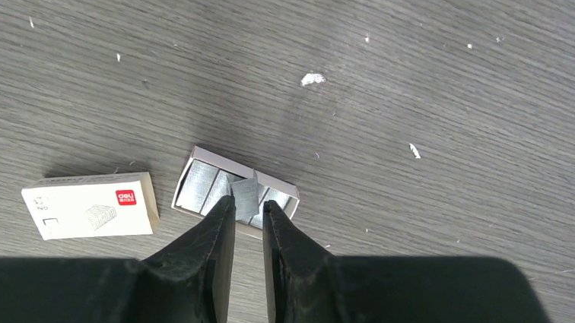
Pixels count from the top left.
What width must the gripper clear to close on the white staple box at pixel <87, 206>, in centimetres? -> 3.0cm
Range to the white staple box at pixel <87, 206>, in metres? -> 0.153m
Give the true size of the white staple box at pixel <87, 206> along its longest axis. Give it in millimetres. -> 57mm
